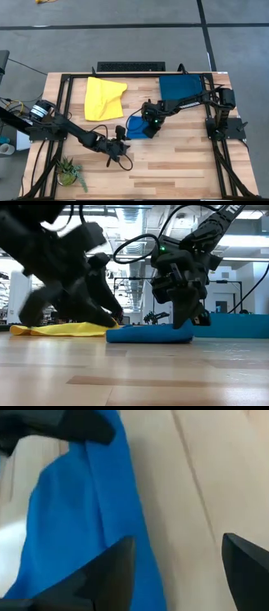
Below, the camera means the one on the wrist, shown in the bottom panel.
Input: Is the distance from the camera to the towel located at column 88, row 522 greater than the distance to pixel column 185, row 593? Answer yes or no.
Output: yes
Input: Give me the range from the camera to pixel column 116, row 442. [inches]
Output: 7.2
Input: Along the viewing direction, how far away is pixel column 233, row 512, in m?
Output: 0.141
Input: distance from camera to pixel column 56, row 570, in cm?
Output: 19.5
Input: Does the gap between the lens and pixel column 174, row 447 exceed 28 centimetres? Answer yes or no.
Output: no
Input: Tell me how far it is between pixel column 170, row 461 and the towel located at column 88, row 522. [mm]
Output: 71
